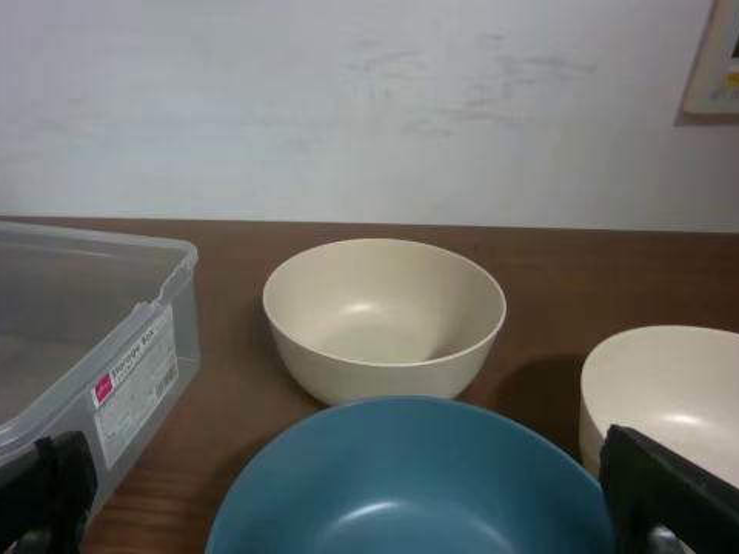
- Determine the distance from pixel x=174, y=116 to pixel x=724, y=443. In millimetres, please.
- 591 mm
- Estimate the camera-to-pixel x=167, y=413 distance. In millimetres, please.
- 324 mm
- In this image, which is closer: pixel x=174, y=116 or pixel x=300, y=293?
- Pixel x=300, y=293
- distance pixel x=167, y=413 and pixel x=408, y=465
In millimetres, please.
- 166 mm
